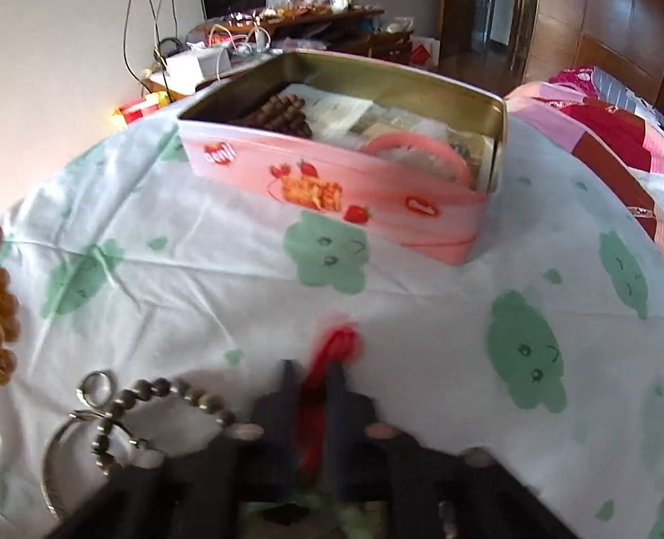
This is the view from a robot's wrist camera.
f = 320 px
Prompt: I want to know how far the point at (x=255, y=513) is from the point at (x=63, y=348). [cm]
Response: 13.2 centimeters.

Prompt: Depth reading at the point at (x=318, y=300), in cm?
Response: 14.9 centimeters.

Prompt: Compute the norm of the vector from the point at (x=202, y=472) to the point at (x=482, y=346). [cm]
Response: 12.5 centimeters.

